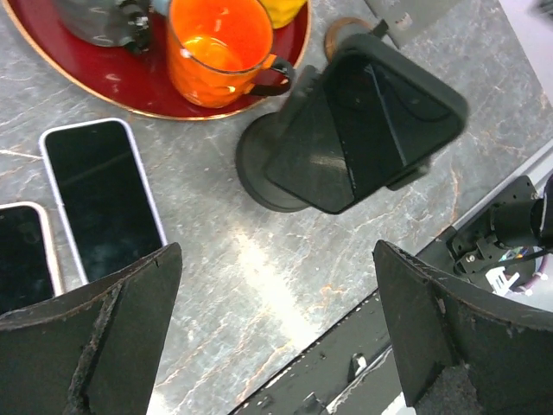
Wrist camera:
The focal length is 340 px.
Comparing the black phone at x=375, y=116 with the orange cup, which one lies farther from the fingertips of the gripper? orange cup
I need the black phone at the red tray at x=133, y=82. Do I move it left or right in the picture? left
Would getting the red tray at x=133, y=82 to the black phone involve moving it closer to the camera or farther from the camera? closer
